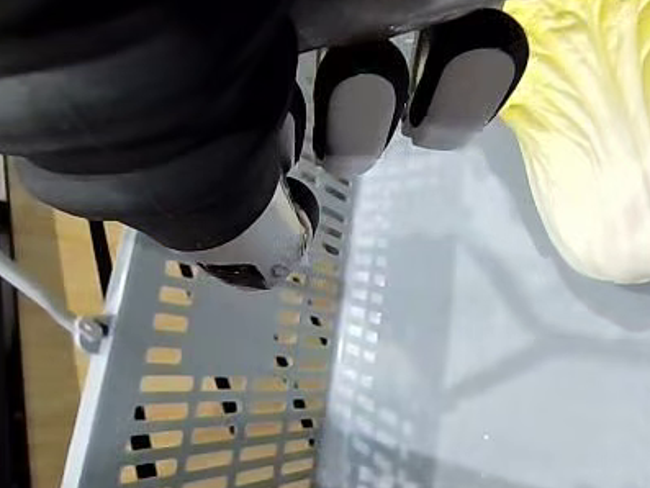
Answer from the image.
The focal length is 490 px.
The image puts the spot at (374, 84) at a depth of 3.8 inches.
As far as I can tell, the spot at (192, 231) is 3.4 inches from the camera.
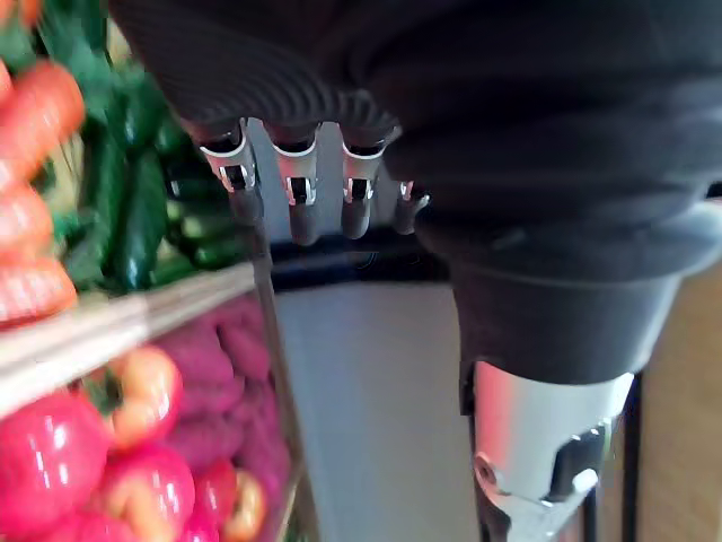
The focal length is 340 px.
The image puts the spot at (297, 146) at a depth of 5.4 inches.
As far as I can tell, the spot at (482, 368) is 2.9 inches from the camera.
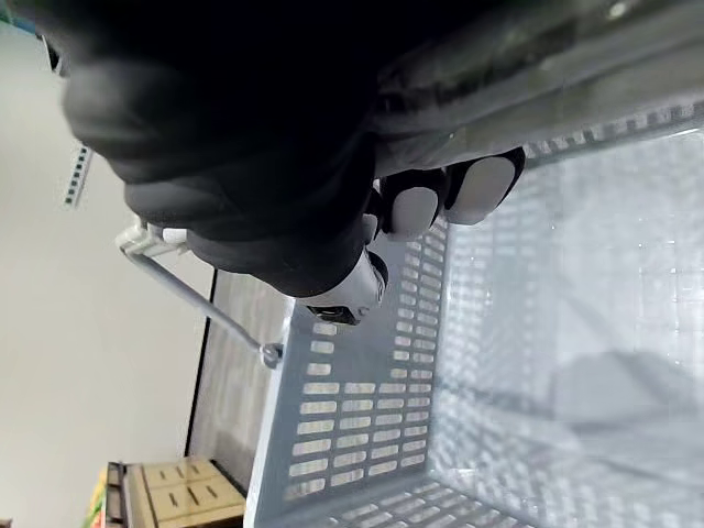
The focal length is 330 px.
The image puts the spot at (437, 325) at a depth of 13.0 inches.
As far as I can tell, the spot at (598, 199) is 10.1 inches from the camera.
